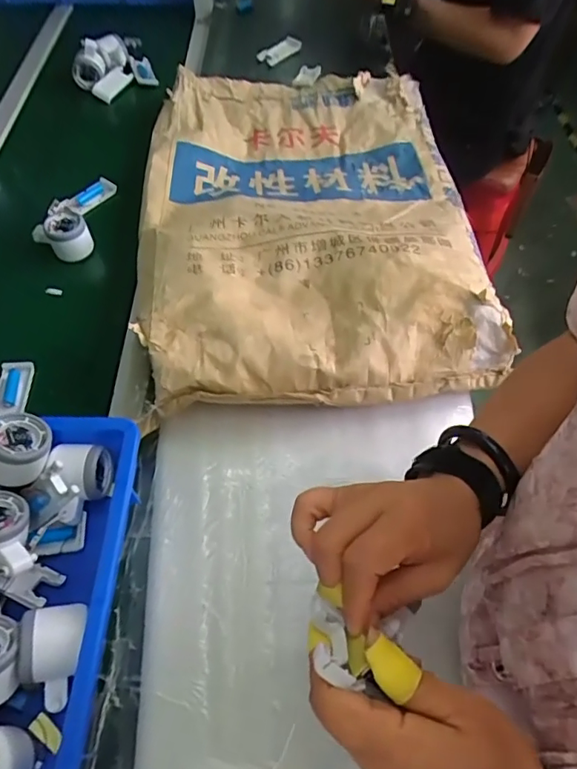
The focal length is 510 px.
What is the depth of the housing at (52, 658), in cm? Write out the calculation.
Edges: (72, 604), (49, 712)
Physical size ≈ 9.9 cm
Size in pixels = √((72 - 49)² + (712 - 604)²) = 110 px
Depth = focal length × physical size / size in pixels = 510 × 9.9 / 110 = 45.9 cm
